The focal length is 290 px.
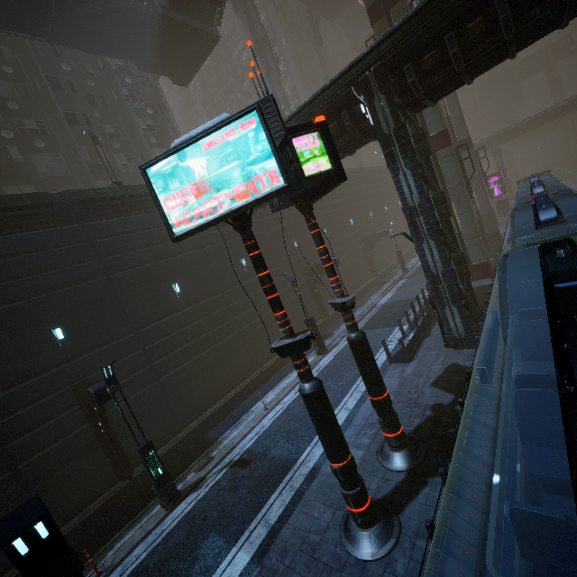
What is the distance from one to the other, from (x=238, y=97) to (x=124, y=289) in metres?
62.3

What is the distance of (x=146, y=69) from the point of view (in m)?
25.4

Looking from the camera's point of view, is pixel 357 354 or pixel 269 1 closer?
pixel 357 354

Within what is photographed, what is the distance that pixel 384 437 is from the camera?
28.5 ft

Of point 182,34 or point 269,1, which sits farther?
point 269,1

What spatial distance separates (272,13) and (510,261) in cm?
6631

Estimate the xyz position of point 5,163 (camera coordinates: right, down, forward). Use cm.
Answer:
(-1998, -883, 2039)

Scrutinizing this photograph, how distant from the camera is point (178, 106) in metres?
71.5

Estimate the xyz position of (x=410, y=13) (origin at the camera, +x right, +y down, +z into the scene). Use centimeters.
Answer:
(372, -839, 879)

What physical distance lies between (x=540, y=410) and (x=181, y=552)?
9937mm

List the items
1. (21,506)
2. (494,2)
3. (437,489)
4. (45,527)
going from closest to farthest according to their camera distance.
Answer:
1. (21,506)
2. (45,527)
3. (437,489)
4. (494,2)

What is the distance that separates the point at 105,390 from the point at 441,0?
17035 millimetres

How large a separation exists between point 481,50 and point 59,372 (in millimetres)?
19942

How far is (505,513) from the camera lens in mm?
4203

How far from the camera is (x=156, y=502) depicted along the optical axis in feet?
35.6

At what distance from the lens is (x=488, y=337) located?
14.7 ft

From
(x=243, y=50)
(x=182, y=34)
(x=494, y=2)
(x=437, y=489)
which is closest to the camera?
(x=437, y=489)

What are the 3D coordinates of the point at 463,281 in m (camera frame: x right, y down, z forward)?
(8.52, -0.33, 14.02)

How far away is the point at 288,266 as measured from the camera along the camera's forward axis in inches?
968

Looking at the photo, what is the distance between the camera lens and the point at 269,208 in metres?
24.4

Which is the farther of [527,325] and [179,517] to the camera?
[179,517]

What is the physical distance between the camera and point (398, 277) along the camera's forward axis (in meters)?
30.3

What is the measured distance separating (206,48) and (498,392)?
31851 millimetres
